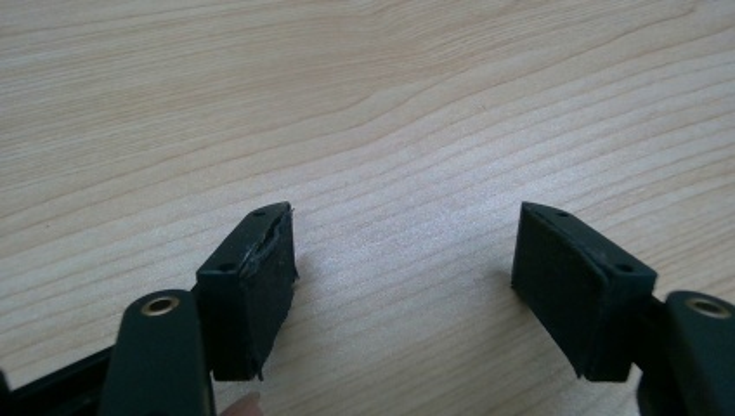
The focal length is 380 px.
The surface at x=534, y=323 or the surface at x=106, y=19, farther from camera?
Answer:
The surface at x=106, y=19
What depth would a depth sensor at the camera report for the surface at x=21, y=302? Roughly is fine.
Answer:
10 cm
Depth check: is the surface at x=475, y=359 in front of the surface at x=715, y=214 from the camera's point of view? Write 1 for yes and 0 for no.
Answer:
1
